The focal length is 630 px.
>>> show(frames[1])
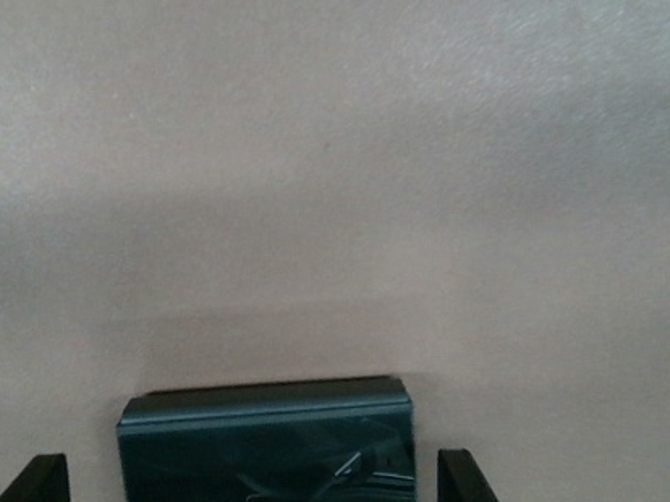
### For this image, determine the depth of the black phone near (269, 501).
0.152 m.

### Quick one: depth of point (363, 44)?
0.153 m.

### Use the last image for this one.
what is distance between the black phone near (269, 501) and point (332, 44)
0.112 m.

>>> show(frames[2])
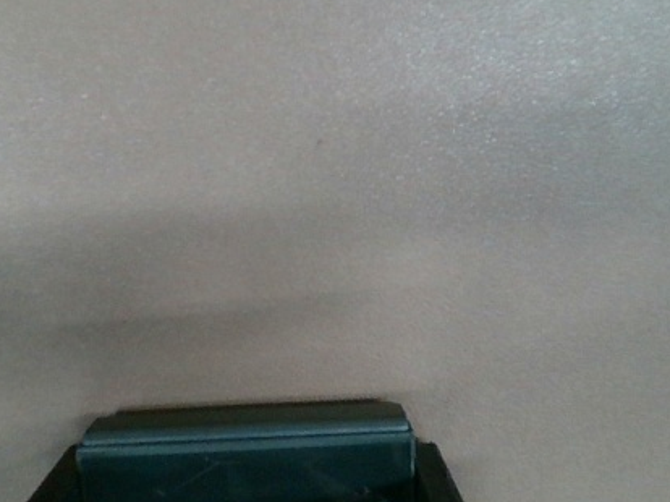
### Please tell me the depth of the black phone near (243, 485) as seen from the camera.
0.135 m.

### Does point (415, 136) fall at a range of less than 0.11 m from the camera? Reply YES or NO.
NO.

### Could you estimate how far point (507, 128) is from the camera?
0.147 m.

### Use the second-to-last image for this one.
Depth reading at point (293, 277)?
0.161 m.

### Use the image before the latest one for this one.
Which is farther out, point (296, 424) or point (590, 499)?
Point (590, 499).

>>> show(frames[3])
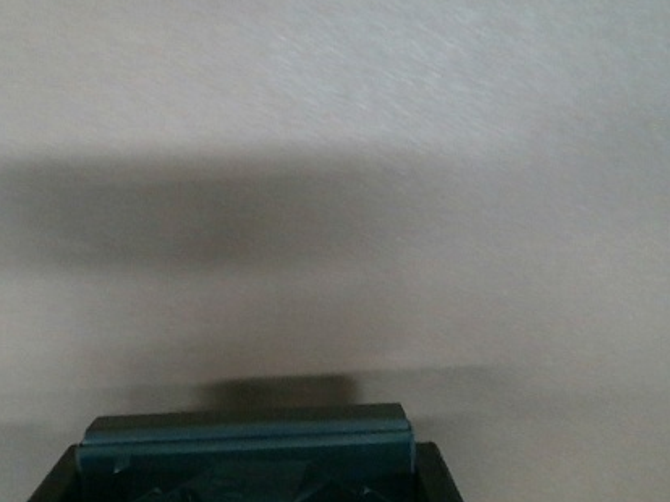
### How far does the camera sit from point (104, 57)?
0.151 m.

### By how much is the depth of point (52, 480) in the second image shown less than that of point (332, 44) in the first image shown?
0.021 m.

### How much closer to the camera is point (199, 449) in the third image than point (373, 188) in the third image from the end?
0.025 m.

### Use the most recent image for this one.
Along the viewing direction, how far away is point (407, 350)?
0.171 m.

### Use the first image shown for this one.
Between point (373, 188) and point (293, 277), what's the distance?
0.030 m.

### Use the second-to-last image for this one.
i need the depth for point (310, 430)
0.137 m.

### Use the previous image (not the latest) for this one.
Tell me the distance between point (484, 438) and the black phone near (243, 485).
0.060 m.

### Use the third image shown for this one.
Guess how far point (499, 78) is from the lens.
0.160 m.

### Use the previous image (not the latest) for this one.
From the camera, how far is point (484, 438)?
0.157 m.

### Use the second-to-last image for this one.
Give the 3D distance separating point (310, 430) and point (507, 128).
0.081 m.

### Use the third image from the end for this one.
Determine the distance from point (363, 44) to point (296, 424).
0.093 m.

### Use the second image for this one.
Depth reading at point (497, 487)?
0.159 m.

